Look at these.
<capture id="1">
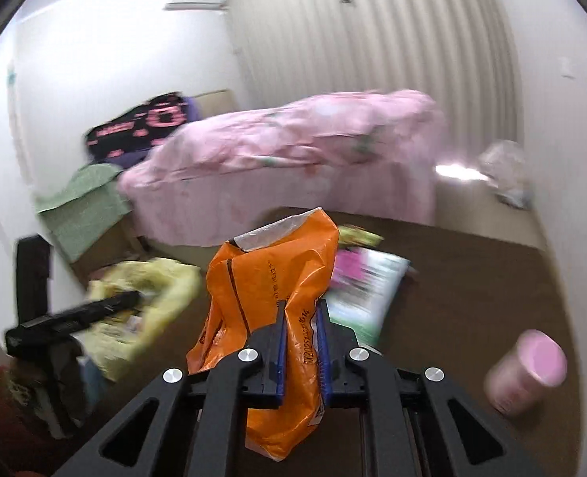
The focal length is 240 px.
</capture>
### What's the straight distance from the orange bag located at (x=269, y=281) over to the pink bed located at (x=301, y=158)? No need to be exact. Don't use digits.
Seventeen inches.

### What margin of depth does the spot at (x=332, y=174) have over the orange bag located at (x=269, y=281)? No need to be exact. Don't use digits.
Fourteen inches.

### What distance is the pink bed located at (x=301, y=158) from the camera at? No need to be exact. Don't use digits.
Twenty inches.

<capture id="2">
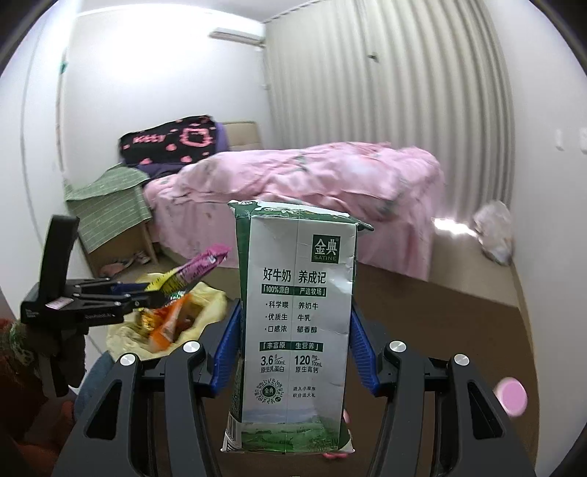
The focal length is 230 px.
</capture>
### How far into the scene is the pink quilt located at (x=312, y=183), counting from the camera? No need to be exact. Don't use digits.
Twenty-two inches.

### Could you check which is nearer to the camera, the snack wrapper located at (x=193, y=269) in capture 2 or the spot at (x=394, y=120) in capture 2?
The snack wrapper located at (x=193, y=269) in capture 2.

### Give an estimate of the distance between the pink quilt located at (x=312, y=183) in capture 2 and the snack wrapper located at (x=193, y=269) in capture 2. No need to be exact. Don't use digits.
Sixteen inches.

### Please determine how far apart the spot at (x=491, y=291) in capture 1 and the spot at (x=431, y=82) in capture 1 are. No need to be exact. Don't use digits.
Eighty inches.

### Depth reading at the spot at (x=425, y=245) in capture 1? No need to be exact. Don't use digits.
Thirteen inches.

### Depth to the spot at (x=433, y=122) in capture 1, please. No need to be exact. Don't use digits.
Thirty-six inches.

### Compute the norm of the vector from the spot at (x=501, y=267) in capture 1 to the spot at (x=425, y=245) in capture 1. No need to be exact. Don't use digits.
Five inches.

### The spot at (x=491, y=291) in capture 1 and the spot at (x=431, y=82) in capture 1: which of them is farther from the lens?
The spot at (x=431, y=82) in capture 1.

